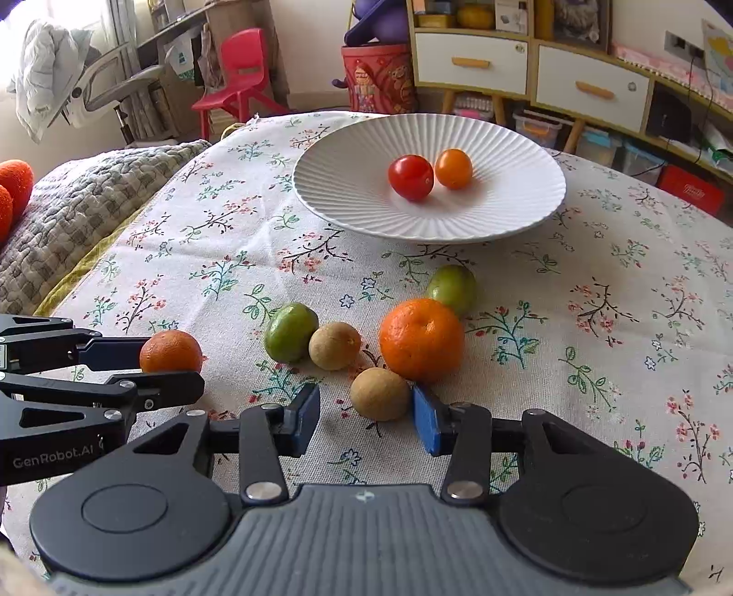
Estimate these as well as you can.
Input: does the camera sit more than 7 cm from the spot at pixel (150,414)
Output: Yes.
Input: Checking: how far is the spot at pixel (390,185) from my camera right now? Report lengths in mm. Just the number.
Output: 274
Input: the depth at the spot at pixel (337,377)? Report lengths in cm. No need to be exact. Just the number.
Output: 18
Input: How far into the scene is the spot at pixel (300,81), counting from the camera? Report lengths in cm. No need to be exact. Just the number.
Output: 137
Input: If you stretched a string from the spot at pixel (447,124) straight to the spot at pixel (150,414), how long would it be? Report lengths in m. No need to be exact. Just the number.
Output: 0.35
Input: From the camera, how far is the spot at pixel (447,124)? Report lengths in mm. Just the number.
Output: 294
